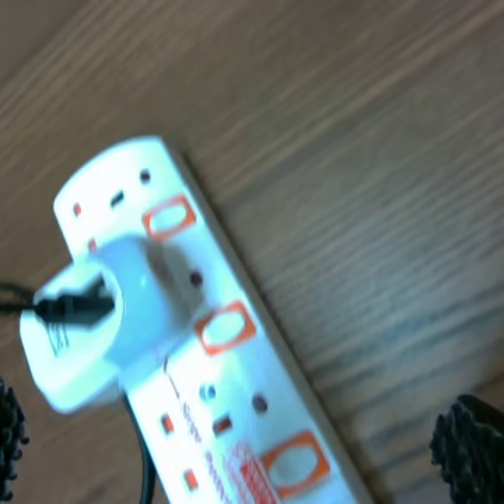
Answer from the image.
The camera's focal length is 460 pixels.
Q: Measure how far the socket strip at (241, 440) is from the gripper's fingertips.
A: 0.078 metres
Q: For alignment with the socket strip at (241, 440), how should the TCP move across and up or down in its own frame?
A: 0.001 metres left, 0.060 metres down
